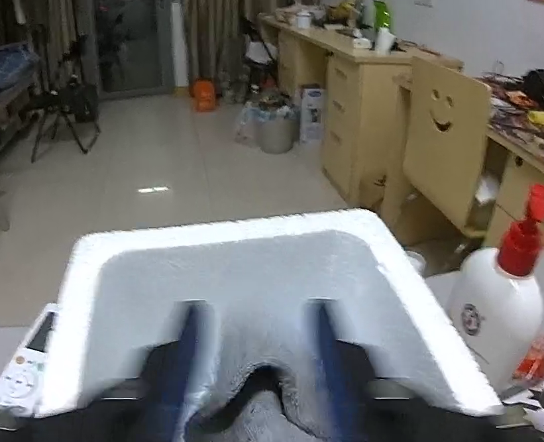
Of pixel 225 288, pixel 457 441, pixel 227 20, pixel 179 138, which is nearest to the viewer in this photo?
pixel 457 441

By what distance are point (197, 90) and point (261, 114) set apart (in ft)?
3.180

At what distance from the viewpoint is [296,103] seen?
8.192 feet

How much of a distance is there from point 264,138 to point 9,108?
1977 millimetres

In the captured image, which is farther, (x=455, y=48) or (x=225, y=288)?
(x=455, y=48)

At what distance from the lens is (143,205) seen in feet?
6.529

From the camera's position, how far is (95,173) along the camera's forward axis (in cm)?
226.7

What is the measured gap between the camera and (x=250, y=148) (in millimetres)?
2586

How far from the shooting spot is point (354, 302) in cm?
23.4

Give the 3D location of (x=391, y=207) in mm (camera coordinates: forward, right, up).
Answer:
(1525, 459, 49)

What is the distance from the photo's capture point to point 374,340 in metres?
0.210

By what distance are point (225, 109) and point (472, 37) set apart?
2.096 metres

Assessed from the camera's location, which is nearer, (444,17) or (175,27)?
(444,17)

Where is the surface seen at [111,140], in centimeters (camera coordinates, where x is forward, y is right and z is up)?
(268.9, -112.9, 56.2)

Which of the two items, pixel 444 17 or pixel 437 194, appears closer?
pixel 437 194

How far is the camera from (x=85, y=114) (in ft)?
9.547

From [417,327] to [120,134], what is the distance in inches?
116.34

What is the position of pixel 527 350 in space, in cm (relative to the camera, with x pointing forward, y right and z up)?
(22.0, 16.7, -8.5)

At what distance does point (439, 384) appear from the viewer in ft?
0.485

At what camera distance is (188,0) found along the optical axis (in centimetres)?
303.0

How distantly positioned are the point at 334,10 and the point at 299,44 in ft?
1.742

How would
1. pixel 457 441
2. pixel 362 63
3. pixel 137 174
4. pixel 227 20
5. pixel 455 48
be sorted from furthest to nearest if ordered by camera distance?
pixel 227 20, pixel 137 174, pixel 455 48, pixel 362 63, pixel 457 441

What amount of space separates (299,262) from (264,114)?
2.253m
